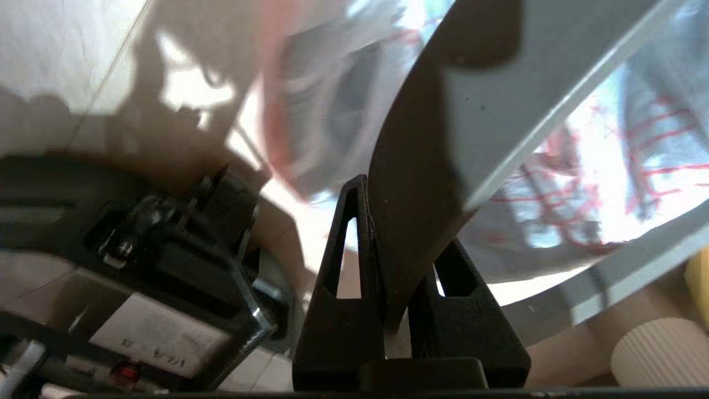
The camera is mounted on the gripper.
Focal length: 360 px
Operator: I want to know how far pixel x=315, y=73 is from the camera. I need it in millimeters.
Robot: Looks like 431 mm.
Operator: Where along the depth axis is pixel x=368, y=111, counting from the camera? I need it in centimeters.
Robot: Looks like 45.2 cm.
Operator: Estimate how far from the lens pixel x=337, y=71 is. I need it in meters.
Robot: Approximately 0.430 m.
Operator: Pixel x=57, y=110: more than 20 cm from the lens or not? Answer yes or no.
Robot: yes
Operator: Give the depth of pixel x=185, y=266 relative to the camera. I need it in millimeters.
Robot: 316 mm or so.
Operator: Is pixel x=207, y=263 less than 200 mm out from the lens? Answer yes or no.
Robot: no
